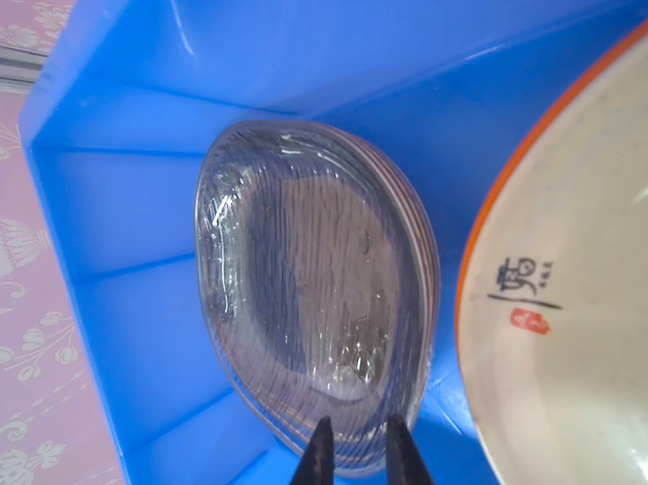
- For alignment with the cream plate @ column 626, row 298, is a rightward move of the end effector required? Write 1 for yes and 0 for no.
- 1
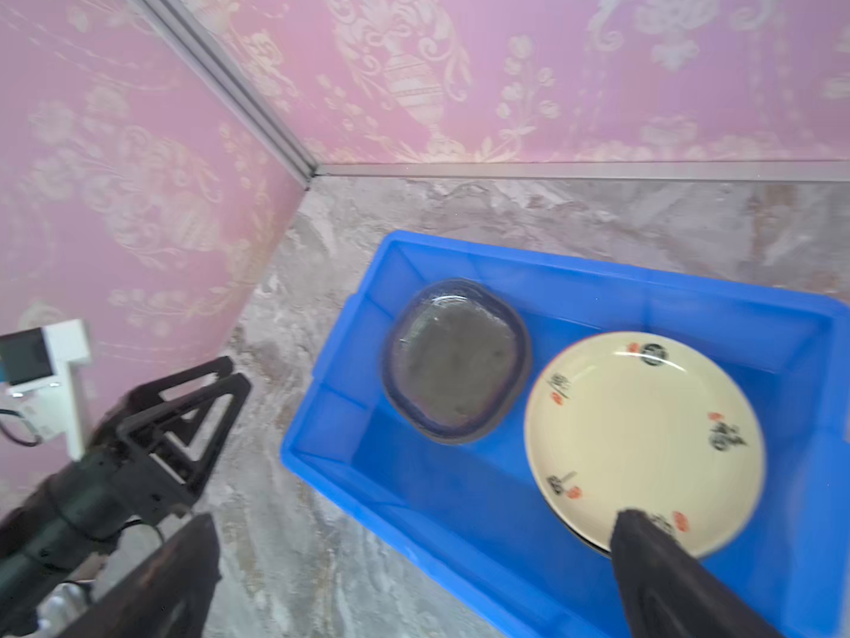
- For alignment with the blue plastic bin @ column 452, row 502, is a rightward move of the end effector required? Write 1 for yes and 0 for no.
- 1
